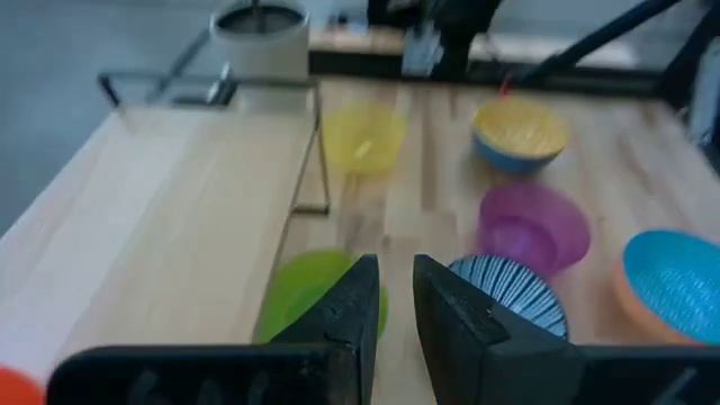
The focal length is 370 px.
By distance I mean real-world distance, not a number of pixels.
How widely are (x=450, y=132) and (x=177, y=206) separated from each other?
41.6 centimetres

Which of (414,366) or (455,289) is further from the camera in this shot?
(414,366)

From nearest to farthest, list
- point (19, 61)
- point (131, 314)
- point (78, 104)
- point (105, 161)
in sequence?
point (131, 314), point (105, 161), point (78, 104), point (19, 61)

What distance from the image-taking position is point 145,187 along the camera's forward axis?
0.29m

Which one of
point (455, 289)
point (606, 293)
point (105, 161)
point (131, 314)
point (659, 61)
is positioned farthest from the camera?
point (659, 61)

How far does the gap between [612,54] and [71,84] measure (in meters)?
2.60

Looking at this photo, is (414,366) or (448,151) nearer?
(414,366)

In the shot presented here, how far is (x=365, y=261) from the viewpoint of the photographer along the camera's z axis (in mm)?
100

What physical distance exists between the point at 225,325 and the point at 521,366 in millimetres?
207

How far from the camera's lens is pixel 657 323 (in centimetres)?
31.9

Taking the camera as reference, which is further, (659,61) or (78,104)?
(78,104)

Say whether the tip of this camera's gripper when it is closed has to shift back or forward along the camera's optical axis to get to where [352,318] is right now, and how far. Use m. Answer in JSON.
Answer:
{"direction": "back", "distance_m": 0.043}

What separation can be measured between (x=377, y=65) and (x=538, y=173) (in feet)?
1.11

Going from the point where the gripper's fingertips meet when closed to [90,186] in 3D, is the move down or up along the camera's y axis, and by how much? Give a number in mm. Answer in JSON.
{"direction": "up", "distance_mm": 35}

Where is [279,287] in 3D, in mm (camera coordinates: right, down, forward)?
(-83, 81, 360)

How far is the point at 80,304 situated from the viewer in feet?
0.77

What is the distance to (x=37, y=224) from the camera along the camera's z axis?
0.26 metres

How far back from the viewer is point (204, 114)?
352mm

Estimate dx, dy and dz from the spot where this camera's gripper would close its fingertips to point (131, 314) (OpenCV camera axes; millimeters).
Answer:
(-159, 51, 122)

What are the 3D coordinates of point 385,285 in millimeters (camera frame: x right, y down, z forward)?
(24, 87, 401)

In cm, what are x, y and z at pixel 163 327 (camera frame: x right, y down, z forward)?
(-12.4, 7.6, 22.5)

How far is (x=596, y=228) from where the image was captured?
45.0 cm

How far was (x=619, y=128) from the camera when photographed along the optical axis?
0.57 metres

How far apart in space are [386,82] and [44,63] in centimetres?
260.2

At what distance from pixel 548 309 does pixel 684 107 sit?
0.52 metres

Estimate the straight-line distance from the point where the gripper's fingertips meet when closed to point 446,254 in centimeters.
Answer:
33.0

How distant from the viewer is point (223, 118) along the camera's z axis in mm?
346
